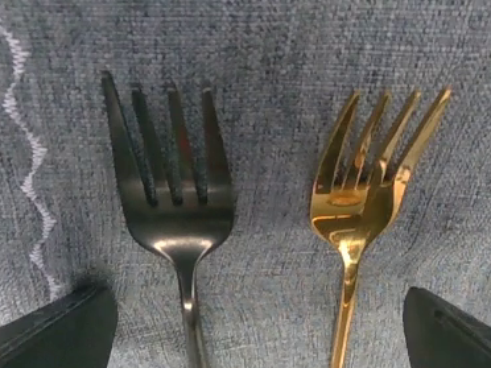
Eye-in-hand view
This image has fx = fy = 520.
Say whether the gold fork is less than 2 cm from the pincer tips.
Answer:
No.
